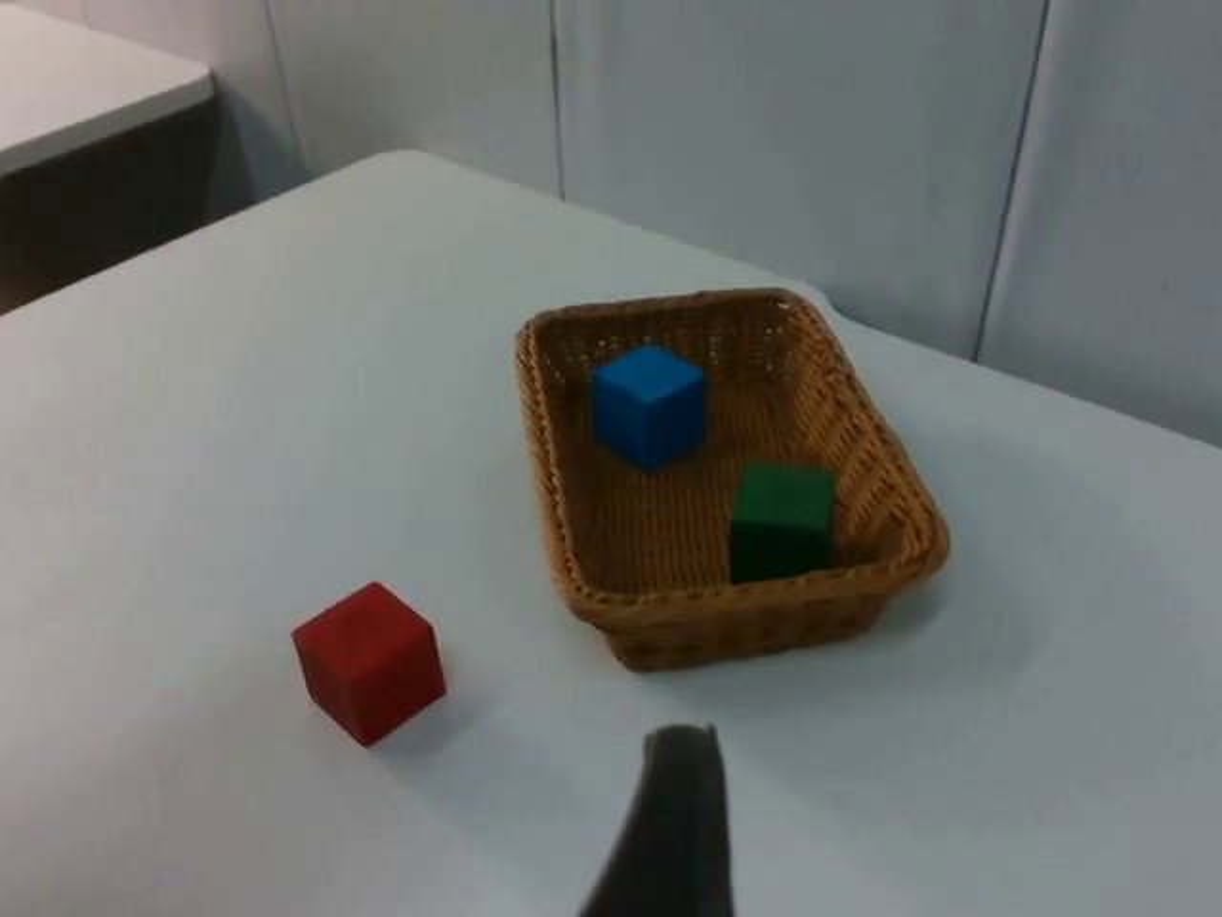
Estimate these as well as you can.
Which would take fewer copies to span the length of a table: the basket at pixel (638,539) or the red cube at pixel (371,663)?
The basket.
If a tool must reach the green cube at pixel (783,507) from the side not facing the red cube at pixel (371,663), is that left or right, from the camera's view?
Right.
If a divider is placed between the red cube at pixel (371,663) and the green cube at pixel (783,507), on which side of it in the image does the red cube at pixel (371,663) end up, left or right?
Left.
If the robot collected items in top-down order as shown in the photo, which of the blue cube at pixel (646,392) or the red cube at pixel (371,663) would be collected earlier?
The blue cube.
